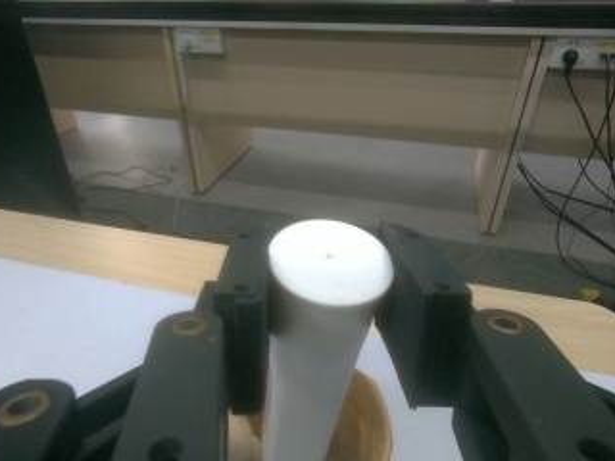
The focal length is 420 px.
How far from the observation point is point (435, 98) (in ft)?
4.46

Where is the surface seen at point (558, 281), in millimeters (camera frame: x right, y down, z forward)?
(802, 163, 1372)

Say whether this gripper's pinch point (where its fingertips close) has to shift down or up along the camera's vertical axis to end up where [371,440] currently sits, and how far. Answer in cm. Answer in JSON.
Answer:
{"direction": "down", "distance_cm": 8.2}

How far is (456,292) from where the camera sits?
72 millimetres

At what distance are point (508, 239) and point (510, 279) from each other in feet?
0.74

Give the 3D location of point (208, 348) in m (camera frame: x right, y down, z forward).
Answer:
(-0.015, 0.018, 0.063)

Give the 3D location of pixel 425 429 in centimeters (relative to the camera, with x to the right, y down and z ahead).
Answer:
(6.9, 11.7, 24.7)

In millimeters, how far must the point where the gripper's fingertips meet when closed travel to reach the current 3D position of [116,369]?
232

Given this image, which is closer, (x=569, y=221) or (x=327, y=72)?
(x=327, y=72)

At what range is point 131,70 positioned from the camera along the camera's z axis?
1.53 m

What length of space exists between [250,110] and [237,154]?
19.72 inches

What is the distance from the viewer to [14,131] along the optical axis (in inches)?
43.50

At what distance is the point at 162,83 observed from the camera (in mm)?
1539

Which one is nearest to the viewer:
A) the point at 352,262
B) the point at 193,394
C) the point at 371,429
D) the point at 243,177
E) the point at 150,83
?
the point at 193,394

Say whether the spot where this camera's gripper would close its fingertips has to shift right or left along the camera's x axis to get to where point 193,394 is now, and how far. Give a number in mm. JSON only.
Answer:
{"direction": "left", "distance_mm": 18}

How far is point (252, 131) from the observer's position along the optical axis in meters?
2.16

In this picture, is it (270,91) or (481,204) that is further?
(481,204)

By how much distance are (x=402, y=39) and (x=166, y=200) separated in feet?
3.67

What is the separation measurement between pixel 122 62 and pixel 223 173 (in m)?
0.64

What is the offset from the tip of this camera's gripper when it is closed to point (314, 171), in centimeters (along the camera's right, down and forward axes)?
(2.6, -28.3, 186.5)

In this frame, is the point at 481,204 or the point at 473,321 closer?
the point at 473,321

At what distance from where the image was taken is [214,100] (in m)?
1.54

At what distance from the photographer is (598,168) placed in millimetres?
1816

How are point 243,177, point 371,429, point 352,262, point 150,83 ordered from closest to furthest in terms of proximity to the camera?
point 352,262 → point 371,429 → point 150,83 → point 243,177

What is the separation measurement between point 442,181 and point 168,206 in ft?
3.99

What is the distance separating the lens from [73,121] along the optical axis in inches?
96.37

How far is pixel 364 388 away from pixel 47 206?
4.469 feet
